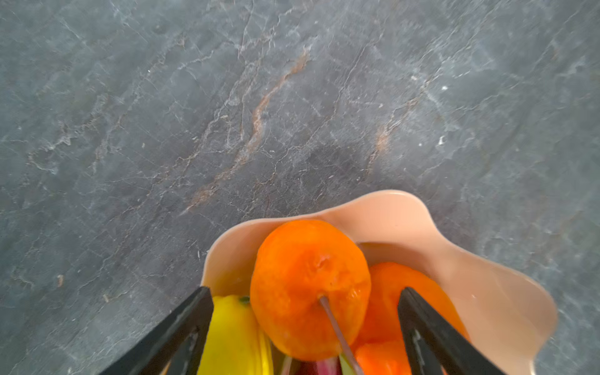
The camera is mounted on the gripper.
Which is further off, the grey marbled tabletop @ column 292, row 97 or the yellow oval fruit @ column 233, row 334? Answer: I'd go with the grey marbled tabletop.
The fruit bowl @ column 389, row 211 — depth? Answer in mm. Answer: That's 126 mm.
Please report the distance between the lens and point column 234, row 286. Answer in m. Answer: It's 0.126 m away.
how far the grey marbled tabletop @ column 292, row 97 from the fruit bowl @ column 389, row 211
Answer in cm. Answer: Just about 12.5 cm.
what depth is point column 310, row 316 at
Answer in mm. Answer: Depth: 91 mm.
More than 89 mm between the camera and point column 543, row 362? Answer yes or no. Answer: yes
